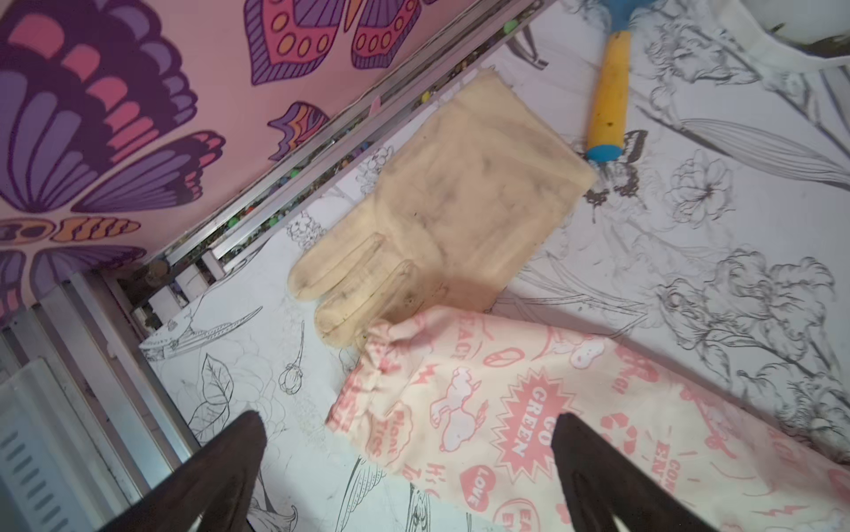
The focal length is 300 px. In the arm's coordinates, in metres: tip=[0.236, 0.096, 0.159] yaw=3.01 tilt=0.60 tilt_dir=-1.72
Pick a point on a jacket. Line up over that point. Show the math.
Jacket: at (620, 392)
Spot straight below the gripper: (409, 359)
Error right in the picture: about 0.158 m
Error up in the picture: about -0.025 m
Picture right, in the arm's axes = (cos(yaw), sin(yaw)) = (cos(3.01), sin(3.01)) = (-0.991, 0.131)
Picture up, in the arm's axes = (-sin(yaw), cos(yaw)) = (-0.131, -0.991)
Move = error right * picture right + error up * picture up = 0.158 * (-0.991, 0.131) + (-0.025) * (-0.131, -0.991) = (-0.153, 0.045) m
Target = tip + move = (0.236, 0.096) + (-0.153, 0.045) = (0.083, 0.141) m
Length of the move = sqrt((-0.153)^2 + 0.045^2) = 0.159 m
Lined up before moving (within 0.02 m)? 0.159 >= 0.02, so no
